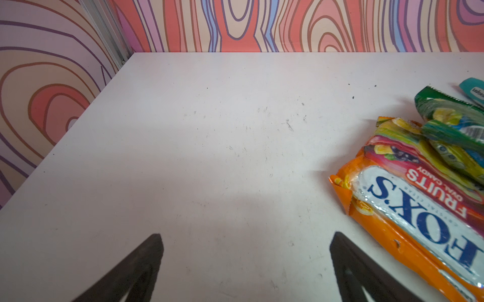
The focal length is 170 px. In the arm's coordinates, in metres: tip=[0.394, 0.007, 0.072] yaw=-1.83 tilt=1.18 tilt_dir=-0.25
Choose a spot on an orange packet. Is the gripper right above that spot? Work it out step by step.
Orange packet: pixel (419, 214)
Where the gripper would land: (242, 266)
Error right in the image ≈ 0.139 m
Error up in the image ≈ 0.026 m
Image right, in the arm's axes = (cos(yaw), sin(yaw)) = (cos(-1.83), sin(-1.83)) = (-0.256, -0.967)
Image up, in the arm's axes = (-sin(yaw), cos(yaw)) = (0.967, -0.256)
Move = error right × image right + error up × image up = 0.139 × (-0.256, -0.967) + 0.026 × (0.967, -0.256) = (-0.010, -0.141) m
Target = tip + move = (0.394, 0.007) + (-0.010, -0.141) = (0.384, -0.134) m
Length of the move = √((-0.010)² + (-0.141)²) = 0.141 m
Lined up (within 0.02 m)? 0.141 ≥ 0.02, so no
